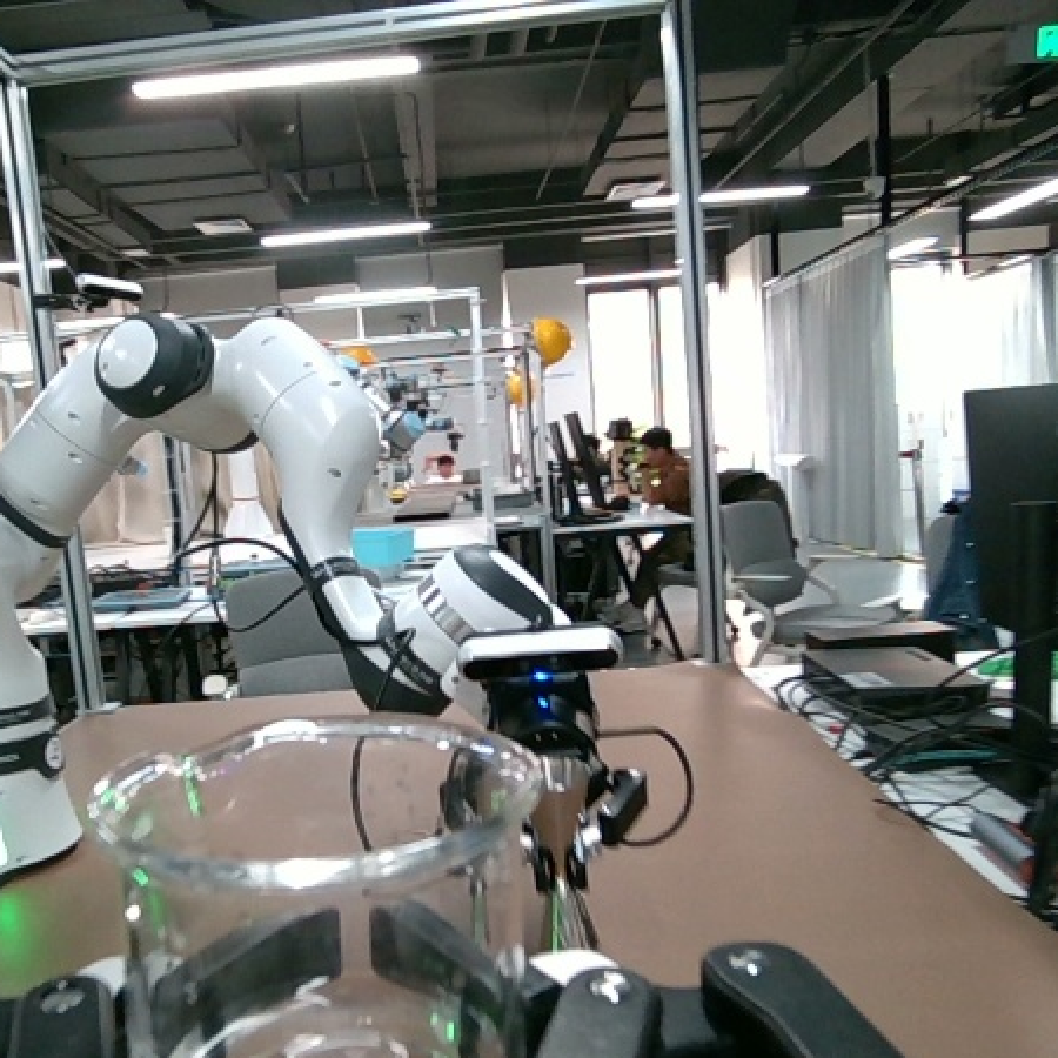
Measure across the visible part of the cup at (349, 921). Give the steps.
Real size: about 4.4 cm
Endpoints: (128, 921), (520, 921)
Size in pixels = 520 - 128 = 392 px
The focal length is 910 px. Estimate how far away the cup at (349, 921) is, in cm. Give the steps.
Depth = focal length * real size / size in pixels = 910 * 4.4 / 392 = 10.2 cm
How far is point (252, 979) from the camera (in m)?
0.095
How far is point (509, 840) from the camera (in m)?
0.104
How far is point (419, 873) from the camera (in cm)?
9.7
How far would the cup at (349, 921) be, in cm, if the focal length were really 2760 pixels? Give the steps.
Depth = focal length * real size / size in pixels = 2760 * 4.4 / 392 = 31.0 cm
